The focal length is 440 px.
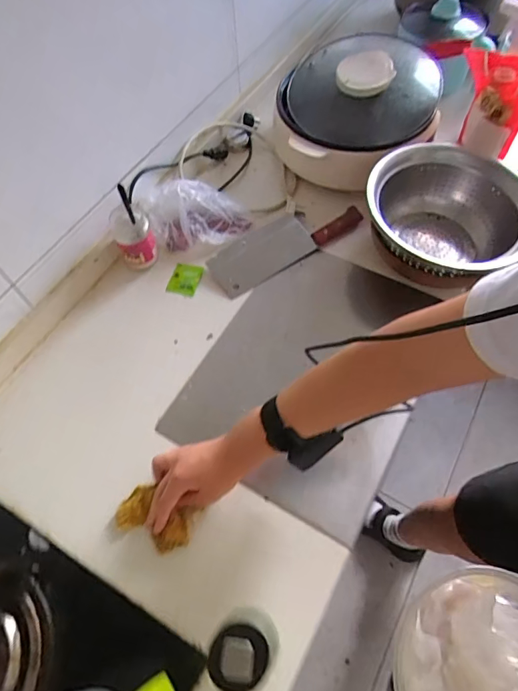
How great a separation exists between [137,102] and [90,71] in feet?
0.34

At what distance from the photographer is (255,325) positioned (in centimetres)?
70.1

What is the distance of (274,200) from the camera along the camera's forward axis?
36.03 inches

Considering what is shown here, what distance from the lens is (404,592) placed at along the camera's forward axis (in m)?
1.14

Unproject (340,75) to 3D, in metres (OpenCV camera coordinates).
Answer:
(0.132, -0.439, 0.715)

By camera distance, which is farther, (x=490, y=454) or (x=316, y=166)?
(x=490, y=454)

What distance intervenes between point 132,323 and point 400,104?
566 millimetres

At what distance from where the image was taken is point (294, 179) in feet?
2.68

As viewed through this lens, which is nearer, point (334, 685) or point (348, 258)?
point (348, 258)

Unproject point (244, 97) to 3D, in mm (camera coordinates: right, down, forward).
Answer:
(-28, -477, 846)

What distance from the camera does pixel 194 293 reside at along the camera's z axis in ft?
2.37

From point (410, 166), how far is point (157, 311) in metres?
0.46

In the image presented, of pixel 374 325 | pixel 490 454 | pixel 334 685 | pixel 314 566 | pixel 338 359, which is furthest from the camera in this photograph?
pixel 490 454

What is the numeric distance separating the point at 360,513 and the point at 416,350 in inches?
10.92

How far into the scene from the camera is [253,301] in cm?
70.8

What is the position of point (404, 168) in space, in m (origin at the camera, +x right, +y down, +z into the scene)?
(0.228, -0.277, 0.690)

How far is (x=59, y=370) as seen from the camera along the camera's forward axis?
26.45 inches

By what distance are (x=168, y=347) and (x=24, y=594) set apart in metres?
0.35

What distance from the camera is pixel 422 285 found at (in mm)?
675

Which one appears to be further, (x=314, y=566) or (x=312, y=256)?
(x=312, y=256)

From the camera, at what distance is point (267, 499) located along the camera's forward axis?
56.8cm

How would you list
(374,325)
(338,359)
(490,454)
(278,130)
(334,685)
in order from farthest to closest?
(490,454)
(334,685)
(278,130)
(374,325)
(338,359)

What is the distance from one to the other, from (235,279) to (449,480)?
2.943 ft
